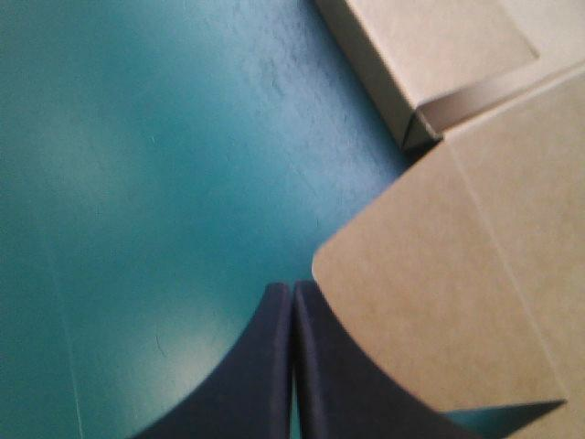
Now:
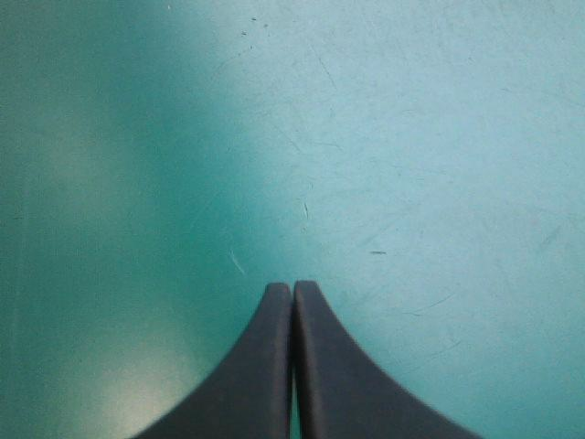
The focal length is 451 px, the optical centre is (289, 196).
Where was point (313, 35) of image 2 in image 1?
[289, 144]
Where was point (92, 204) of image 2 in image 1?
[126, 333]
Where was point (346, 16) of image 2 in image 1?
[317, 121]
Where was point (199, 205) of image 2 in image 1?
[218, 322]
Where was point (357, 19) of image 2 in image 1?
[327, 123]
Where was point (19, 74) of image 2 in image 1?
[35, 220]
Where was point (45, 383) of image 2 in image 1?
out of view
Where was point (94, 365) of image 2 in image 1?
out of view
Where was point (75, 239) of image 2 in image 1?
[119, 367]
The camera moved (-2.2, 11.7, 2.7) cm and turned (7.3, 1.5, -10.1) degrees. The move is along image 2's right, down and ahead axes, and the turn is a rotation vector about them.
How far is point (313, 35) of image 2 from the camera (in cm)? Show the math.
Same point in image 1: (289, 144)
Lens distortion: small
Without the rotation = (289, 144) rotated by (-7.3, -1.5, 10.1) degrees = (281, 201)
Parallax in y = 201 - 35 = 166 px
Pixels from centre = 201 - 196 = 5 px
Depth = (focal length * move down - pixels from centre * move ahead) / parallax = (451 * 11.7 - 5 * 2.7) / 166 = (5276.7 - 13.5) / 166 = 5263.2 / 166 = 31.7 cm
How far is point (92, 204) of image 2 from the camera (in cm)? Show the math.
Same point in image 1: (126, 333)
Lens distortion: small
Without the rotation = (126, 333) rotated by (-7.3, -1.5, 10.1) degrees = (77, 366)
Parallax in y = 366 - 204 = 162 px
Pixels from centre = 366 - 196 = 170 px
Depth = (focal length * move down - pixels from centre * move ahead) / parallax = (451 * 11.7 - 170 * 2.7) / 162 = (5276.7 - 459) / 162 = 4817.7 / 162 = 29.7 cm
